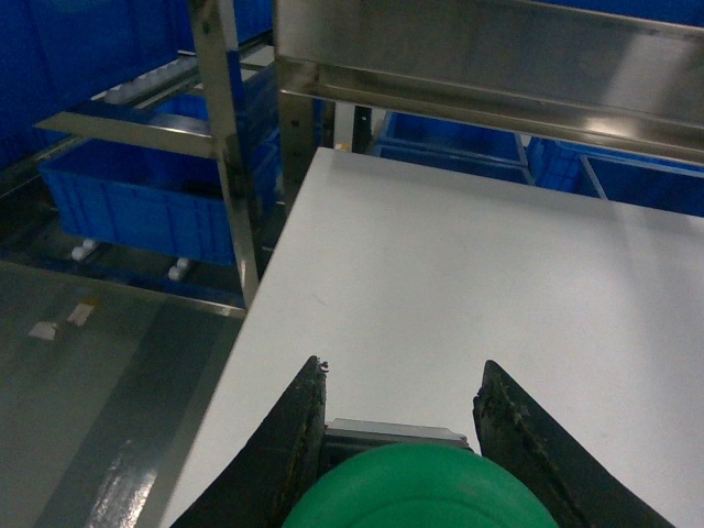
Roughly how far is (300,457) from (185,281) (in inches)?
39.15

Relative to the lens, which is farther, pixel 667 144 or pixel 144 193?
pixel 144 193

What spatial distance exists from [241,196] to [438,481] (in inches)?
25.35

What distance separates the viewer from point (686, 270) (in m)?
0.41

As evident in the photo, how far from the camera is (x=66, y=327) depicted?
1140 millimetres

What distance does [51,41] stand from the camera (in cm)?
52.3

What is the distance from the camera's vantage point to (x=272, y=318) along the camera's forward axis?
0.34 metres

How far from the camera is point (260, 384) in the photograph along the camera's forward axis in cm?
30.3

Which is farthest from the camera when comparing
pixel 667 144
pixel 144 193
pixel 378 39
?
pixel 144 193

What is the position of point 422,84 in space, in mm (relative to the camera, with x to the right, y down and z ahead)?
(55, -166, 388)

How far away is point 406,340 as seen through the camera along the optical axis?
336 millimetres

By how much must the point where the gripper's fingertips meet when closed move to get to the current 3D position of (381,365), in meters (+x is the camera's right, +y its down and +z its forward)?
(0.006, 0.045, 0.219)

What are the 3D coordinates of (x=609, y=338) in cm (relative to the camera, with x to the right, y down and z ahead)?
(20.3, 5.4, 35.7)

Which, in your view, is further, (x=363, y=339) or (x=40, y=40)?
(x=40, y=40)

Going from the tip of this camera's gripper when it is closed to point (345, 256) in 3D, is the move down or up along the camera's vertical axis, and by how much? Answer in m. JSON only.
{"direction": "up", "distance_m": 0.036}

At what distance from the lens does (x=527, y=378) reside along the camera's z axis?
0.33 meters

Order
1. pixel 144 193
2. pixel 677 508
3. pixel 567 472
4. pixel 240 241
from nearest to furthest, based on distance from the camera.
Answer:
1. pixel 567 472
2. pixel 677 508
3. pixel 240 241
4. pixel 144 193

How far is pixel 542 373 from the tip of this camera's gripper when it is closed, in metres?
0.27

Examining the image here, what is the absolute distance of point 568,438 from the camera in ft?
0.24

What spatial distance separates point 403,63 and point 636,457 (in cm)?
33.7

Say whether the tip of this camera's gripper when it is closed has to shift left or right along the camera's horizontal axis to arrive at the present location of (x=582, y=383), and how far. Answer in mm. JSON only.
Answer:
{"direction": "right", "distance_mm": 157}

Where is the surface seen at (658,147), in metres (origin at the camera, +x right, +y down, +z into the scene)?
(0.274, -0.115, 0.402)

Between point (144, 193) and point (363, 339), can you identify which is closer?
point (363, 339)

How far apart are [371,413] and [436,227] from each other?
19.4cm

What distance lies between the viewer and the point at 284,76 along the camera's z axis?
15.95 inches

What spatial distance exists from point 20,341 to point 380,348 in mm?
1164

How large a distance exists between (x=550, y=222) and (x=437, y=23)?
219mm
